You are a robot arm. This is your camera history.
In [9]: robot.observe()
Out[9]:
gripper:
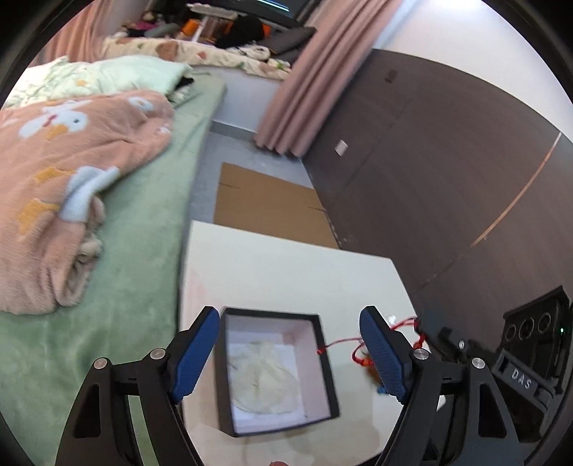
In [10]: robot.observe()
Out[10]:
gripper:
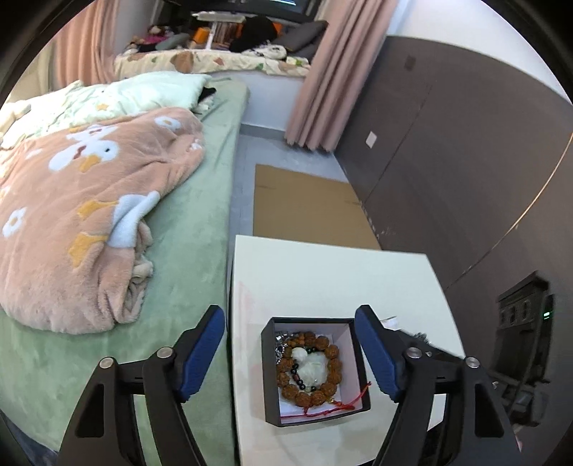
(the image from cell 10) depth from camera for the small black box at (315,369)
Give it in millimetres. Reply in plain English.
About 240mm.
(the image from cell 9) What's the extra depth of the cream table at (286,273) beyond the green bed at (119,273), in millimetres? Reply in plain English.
123mm farther.
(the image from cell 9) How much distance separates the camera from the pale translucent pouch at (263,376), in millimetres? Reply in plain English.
I'd estimate 208mm.
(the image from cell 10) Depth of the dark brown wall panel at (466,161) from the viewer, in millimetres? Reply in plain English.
About 606mm from the camera.
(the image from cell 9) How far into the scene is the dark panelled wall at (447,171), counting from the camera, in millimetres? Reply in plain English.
659mm from the camera.
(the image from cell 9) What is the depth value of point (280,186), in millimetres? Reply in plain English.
1350mm from the camera.
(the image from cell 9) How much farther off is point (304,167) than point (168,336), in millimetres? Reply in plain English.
Just about 1508mm.
